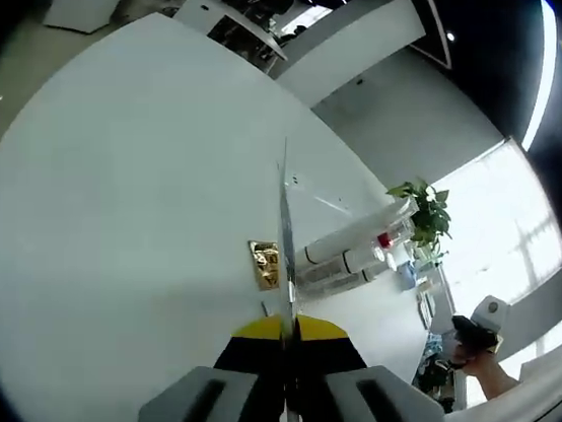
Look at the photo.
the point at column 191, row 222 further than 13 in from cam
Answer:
no
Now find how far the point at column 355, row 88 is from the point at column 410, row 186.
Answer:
106.4 in
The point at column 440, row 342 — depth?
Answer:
41.7 in
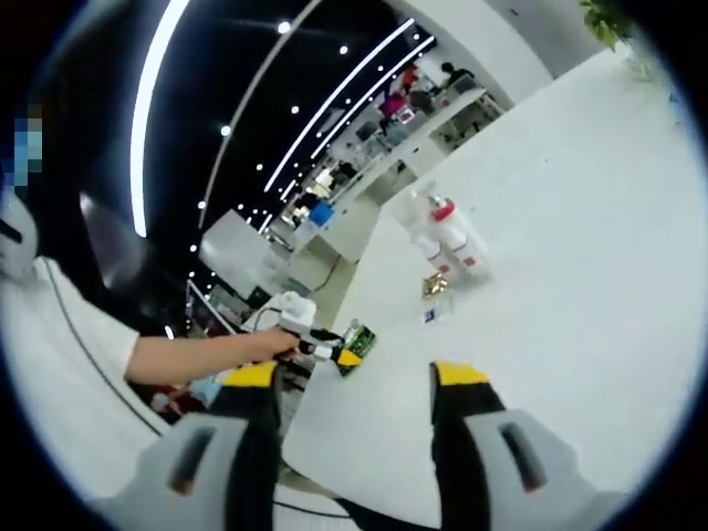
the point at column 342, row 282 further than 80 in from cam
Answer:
yes
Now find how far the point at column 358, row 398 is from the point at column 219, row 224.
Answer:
196.0 in
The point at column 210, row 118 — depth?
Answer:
82.5 in
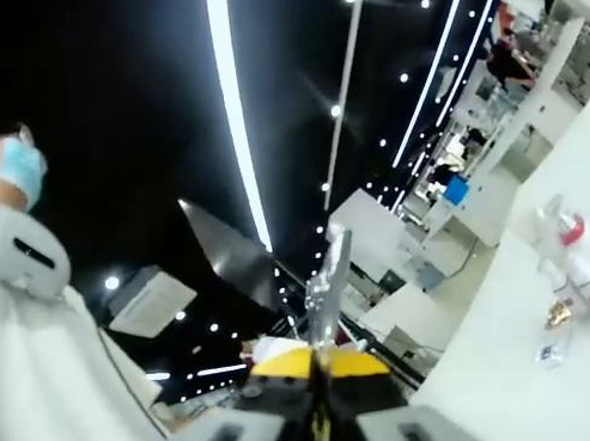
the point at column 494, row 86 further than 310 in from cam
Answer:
no
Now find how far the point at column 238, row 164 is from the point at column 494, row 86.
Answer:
198.3 in
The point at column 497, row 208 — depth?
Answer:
80.0 in
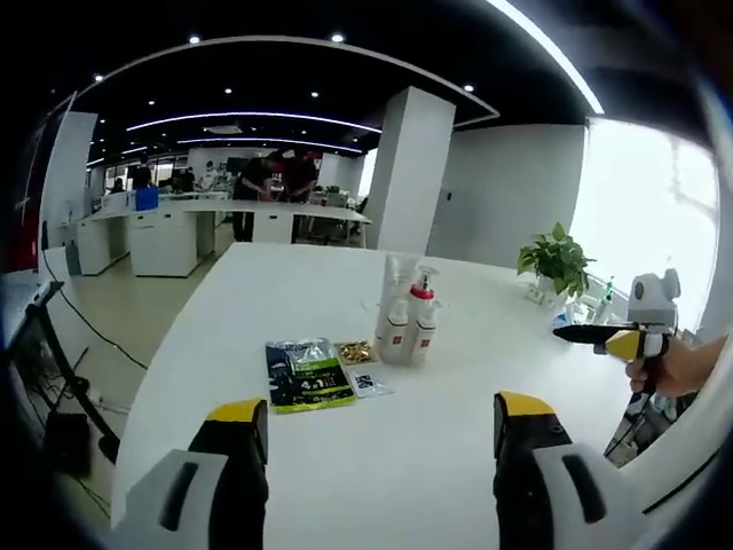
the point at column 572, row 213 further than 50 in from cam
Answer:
yes
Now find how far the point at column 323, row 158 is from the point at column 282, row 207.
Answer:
144.4 in
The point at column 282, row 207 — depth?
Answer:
92.5 in
